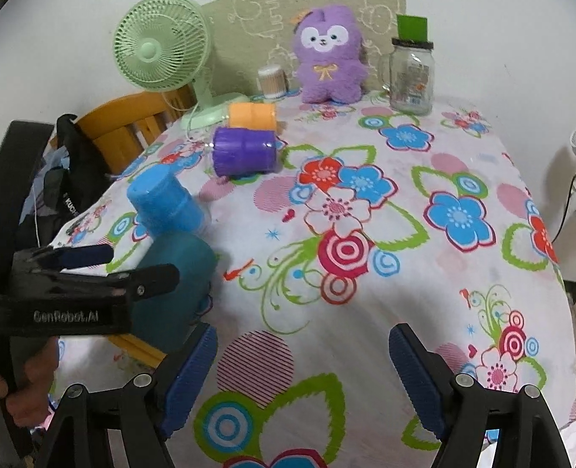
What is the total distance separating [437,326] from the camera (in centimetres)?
15.9

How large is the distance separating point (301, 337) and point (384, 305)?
0.067 metres

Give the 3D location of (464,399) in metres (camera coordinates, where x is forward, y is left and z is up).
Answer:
(0.053, -0.053, -0.049)

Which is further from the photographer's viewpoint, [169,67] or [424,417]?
[169,67]

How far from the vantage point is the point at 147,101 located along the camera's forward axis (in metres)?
0.625

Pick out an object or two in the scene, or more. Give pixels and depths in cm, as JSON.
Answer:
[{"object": "flowered tablecloth", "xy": [389, 298], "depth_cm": 18.3}]

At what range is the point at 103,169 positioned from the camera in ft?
2.829

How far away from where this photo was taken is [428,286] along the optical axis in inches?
7.18

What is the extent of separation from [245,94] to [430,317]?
644 millimetres

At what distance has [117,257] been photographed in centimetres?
28.4

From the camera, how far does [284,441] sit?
5.07 inches

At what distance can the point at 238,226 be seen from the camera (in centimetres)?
27.0

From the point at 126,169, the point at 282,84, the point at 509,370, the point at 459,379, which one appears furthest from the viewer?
the point at 282,84

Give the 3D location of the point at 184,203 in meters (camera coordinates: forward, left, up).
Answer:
(0.248, 0.104, 0.032)

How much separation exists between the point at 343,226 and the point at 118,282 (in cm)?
19.2

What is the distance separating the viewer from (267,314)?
19.6cm

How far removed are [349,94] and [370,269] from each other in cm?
37.8

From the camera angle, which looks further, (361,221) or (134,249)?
(134,249)
